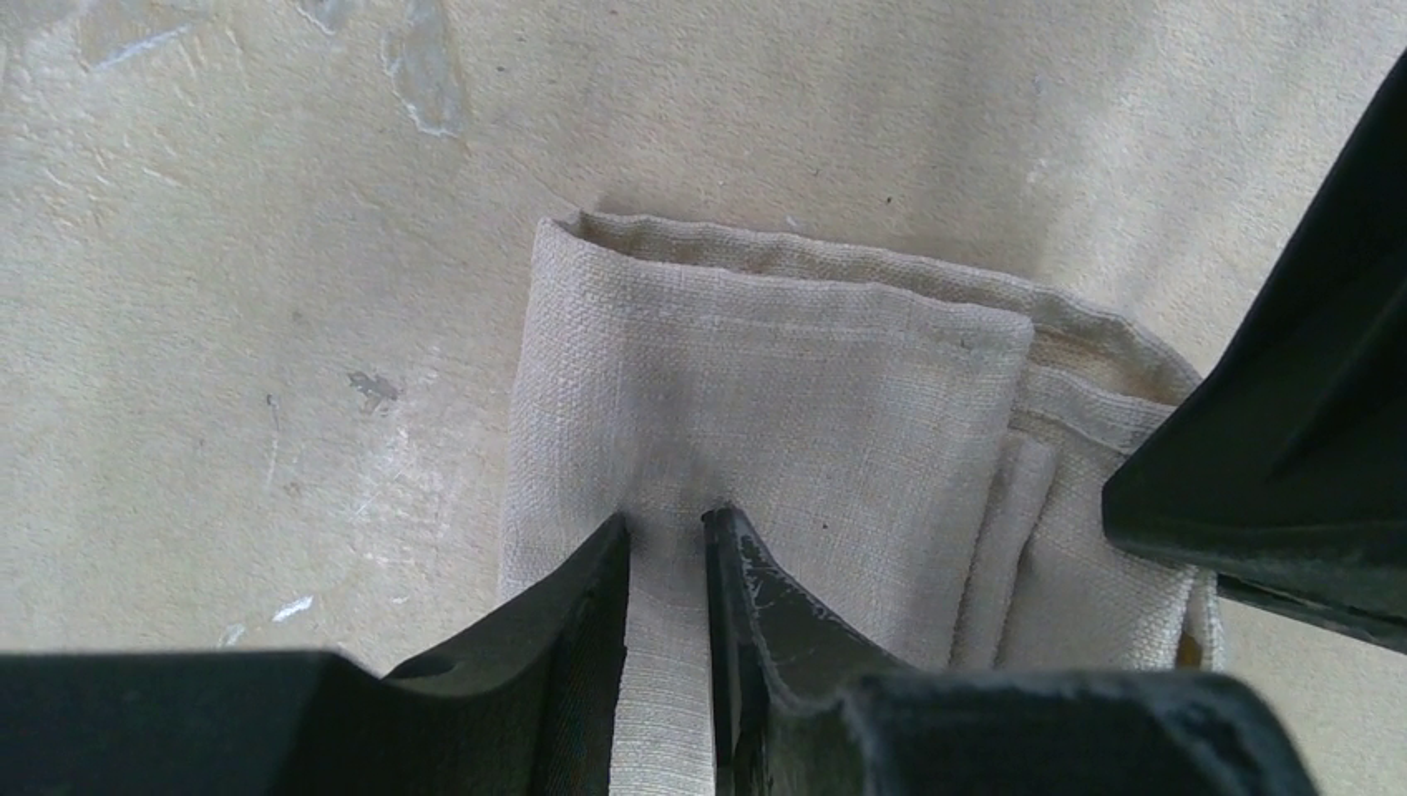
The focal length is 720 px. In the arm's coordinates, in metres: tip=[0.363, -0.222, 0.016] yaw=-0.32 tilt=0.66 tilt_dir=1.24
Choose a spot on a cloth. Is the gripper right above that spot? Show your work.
Cloth: at (876, 393)
Going straight down, the gripper lands at: (676, 524)
Offset right in the picture ≈ 0.040 m
Offset up in the picture ≈ 0.028 m
Picture right, in the arm's axes = (cos(yaw), sin(yaw)) = (cos(-0.32), sin(-0.32)) = (0.949, -0.315)
Picture up, in the arm's axes = (-sin(yaw), cos(yaw)) = (0.315, 0.949)
Move = offset right × picture right + offset up × picture up = 0.040 × (0.949, -0.315) + 0.028 × (0.315, 0.949) = (0.047, 0.014) m
Goal = tip + move = (0.363, -0.222) + (0.047, 0.014) = (0.410, -0.208) m
Length of the move = √(0.047² + 0.014²) = 0.049 m
Lined up (within 0.02 m)? 0.049 ≥ 0.02, so no
